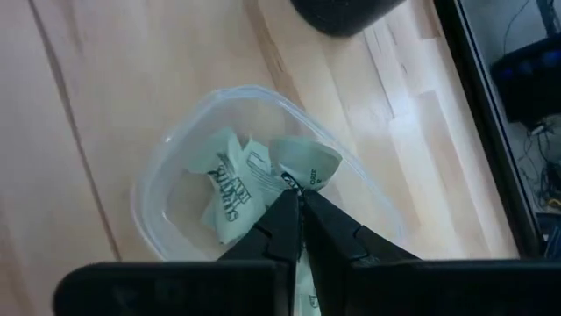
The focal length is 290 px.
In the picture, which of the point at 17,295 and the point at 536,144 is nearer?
the point at 17,295

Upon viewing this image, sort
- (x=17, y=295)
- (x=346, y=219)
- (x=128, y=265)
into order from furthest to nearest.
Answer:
(x=17, y=295) → (x=346, y=219) → (x=128, y=265)

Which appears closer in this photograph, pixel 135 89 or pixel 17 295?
pixel 17 295

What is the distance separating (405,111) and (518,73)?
2.387 m

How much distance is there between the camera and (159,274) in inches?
1.38

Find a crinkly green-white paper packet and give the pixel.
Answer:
[302,167]

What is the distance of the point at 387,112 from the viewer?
9.84 inches

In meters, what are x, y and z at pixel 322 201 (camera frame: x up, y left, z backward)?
(-0.015, -0.014, -0.094)

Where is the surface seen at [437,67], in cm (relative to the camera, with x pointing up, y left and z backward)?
(9.4, -16.7, -29.8)

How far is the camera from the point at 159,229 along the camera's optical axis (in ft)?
0.491

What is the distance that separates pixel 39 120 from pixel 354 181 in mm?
195

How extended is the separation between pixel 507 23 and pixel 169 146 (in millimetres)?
3106

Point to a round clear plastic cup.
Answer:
(159, 188)

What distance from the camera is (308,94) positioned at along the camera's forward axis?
21.2cm

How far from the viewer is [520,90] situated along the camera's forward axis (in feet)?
6.523

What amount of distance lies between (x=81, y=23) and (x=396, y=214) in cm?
24.9

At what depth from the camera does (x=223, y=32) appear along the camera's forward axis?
18.7 centimetres

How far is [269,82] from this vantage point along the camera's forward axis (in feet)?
0.647

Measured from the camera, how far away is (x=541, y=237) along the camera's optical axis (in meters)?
0.311
